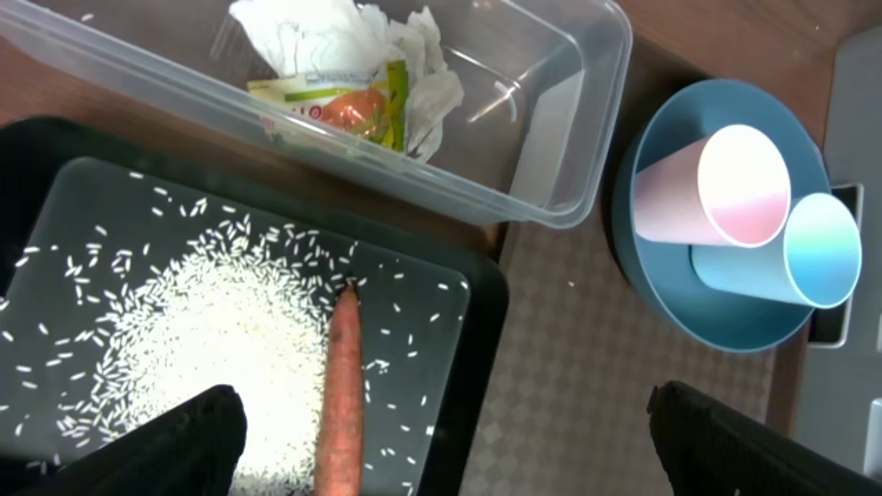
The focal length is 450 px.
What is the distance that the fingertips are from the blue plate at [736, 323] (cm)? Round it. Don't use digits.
thirty-four centimetres

